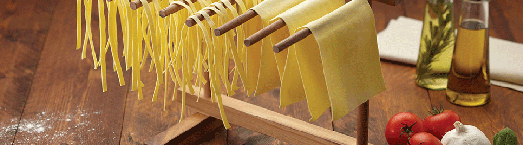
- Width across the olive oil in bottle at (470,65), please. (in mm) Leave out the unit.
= 59
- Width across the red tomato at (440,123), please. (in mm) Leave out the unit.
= 50
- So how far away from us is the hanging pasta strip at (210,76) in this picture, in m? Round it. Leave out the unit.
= 0.96
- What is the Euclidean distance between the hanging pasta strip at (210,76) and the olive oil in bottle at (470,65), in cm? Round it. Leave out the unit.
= 52
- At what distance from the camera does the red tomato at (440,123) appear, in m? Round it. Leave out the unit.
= 1.16
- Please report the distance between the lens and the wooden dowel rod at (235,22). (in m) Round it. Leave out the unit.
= 0.92
